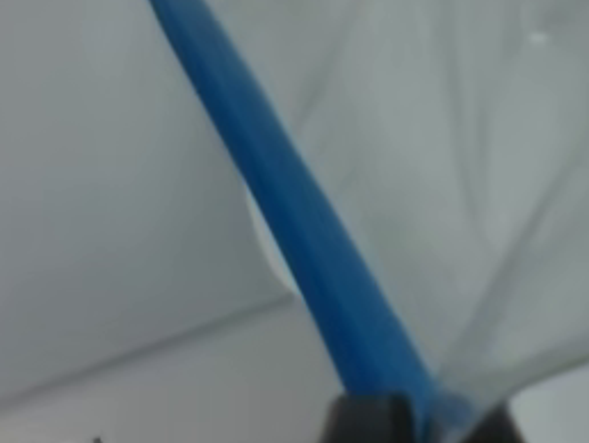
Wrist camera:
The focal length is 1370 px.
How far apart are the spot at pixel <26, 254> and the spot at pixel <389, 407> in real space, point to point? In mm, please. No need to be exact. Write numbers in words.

Six hundred sixty-one millimetres

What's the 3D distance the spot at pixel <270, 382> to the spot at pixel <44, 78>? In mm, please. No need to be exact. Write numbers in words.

Four hundred fifty millimetres

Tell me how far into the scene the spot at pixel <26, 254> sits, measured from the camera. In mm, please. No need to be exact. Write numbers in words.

Seven hundred fifty-six millimetres

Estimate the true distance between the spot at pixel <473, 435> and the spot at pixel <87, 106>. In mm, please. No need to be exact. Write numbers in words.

Six hundred thirty-nine millimetres

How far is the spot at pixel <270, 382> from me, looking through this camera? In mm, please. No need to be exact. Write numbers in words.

One thousand one hundred four millimetres

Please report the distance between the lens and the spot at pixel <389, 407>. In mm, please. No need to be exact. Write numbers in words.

One hundred twelve millimetres

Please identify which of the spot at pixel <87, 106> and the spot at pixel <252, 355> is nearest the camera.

The spot at pixel <87, 106>

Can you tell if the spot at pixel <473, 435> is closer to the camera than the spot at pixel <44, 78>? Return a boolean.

True

